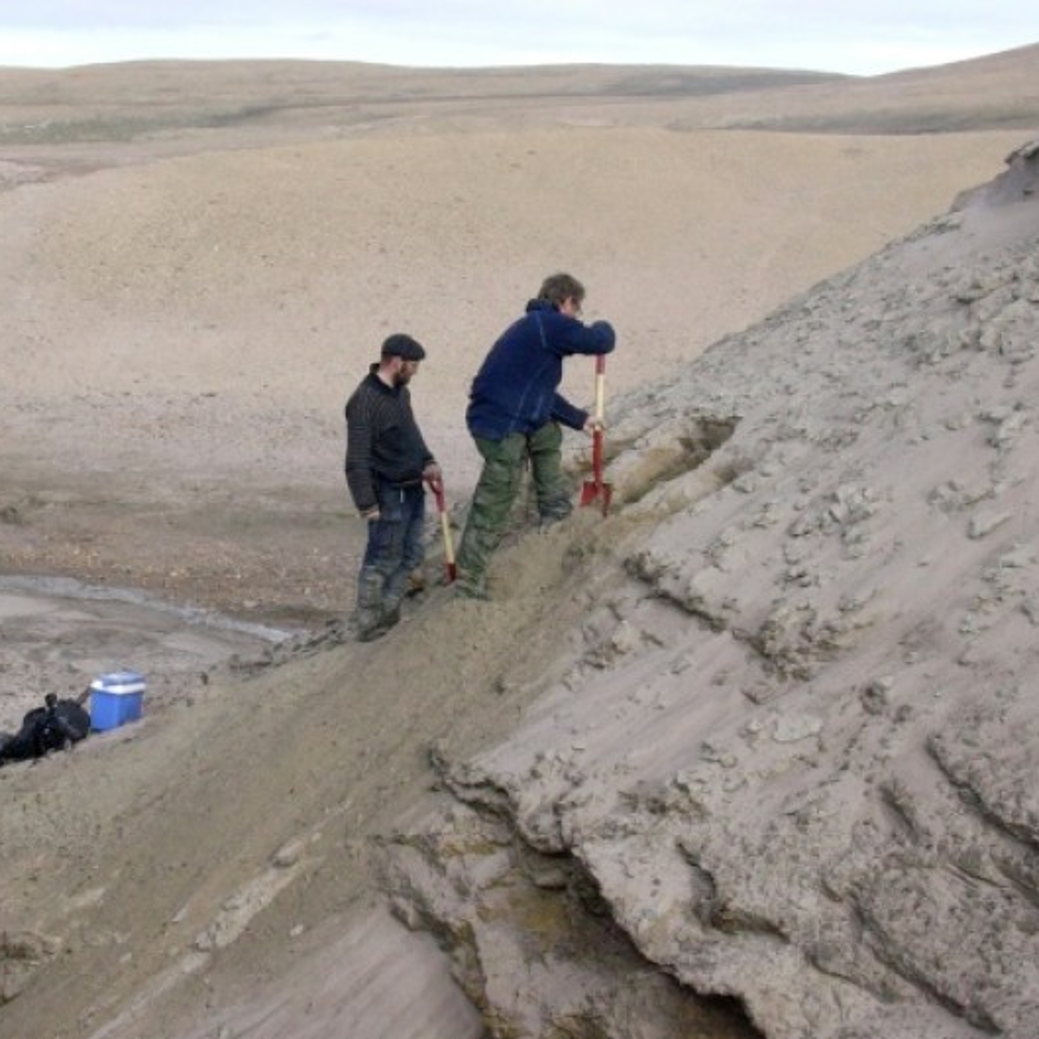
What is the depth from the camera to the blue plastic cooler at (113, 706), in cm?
910.9
